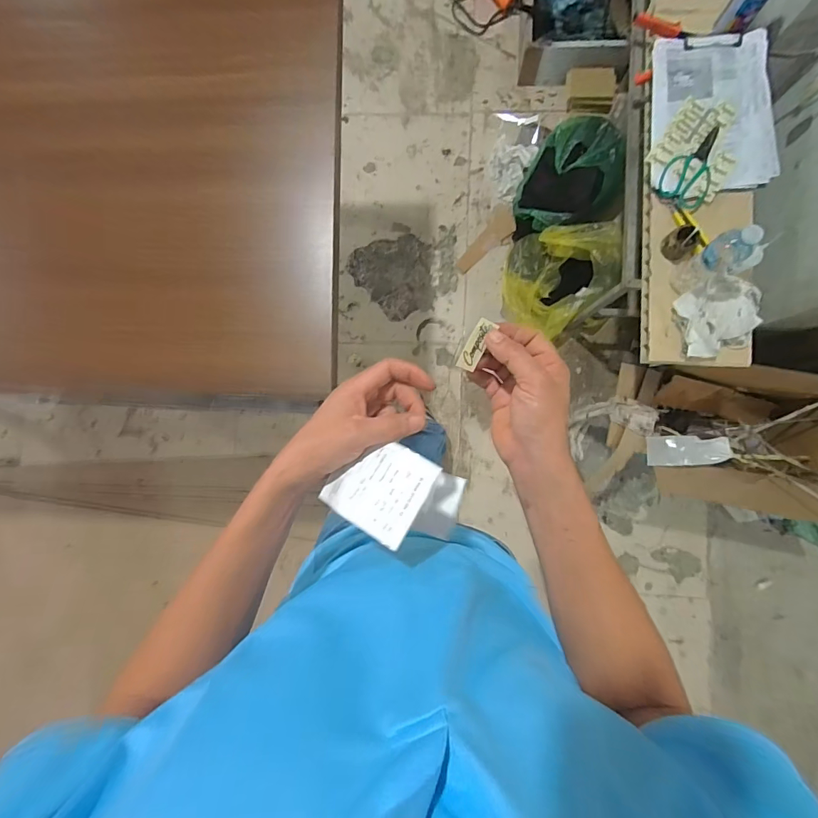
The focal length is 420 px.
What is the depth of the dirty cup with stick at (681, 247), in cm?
87.5
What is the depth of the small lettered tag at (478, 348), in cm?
39.4
